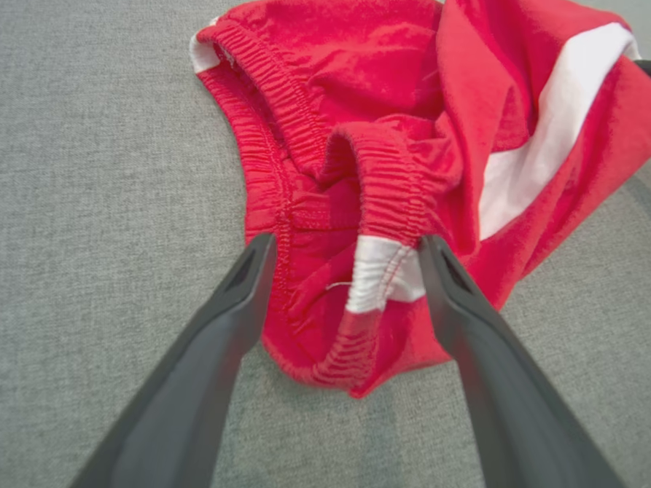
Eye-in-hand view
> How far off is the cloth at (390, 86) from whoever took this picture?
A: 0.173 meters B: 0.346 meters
A: 0.173 meters
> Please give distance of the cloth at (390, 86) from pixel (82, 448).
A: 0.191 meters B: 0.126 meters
A: 0.191 meters
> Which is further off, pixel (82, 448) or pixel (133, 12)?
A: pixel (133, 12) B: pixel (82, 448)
A: pixel (133, 12)
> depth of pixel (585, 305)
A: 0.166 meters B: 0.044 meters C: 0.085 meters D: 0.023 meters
A: 0.166 meters
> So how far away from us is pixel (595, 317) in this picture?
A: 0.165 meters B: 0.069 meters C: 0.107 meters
A: 0.165 meters
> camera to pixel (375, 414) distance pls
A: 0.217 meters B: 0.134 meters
B: 0.134 meters
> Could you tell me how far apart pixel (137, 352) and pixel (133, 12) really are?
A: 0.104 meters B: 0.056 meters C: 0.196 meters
C: 0.196 meters
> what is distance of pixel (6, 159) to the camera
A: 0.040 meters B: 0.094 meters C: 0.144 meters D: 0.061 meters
C: 0.144 meters
